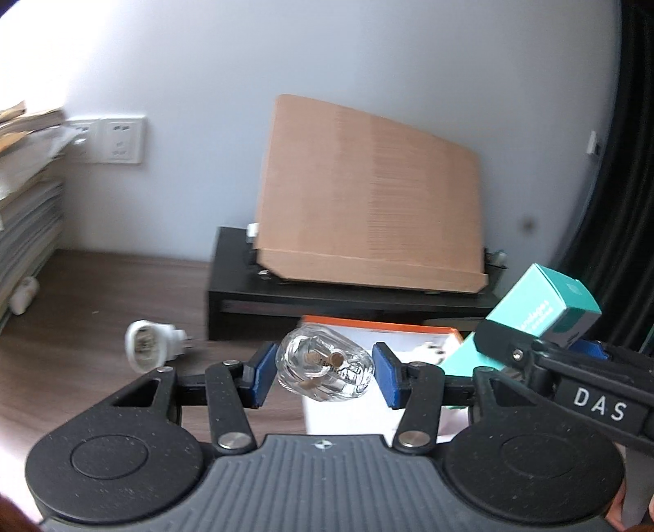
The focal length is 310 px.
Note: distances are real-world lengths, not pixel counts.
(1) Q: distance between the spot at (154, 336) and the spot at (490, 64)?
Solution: Around 750 millimetres, point to point.
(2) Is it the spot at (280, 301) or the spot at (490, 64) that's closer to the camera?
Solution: the spot at (280, 301)
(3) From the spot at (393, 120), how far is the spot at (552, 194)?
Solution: I'd say 569 millimetres.
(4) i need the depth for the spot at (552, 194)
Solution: Close to 659 millimetres.
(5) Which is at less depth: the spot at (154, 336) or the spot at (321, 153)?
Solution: Should be the spot at (154, 336).
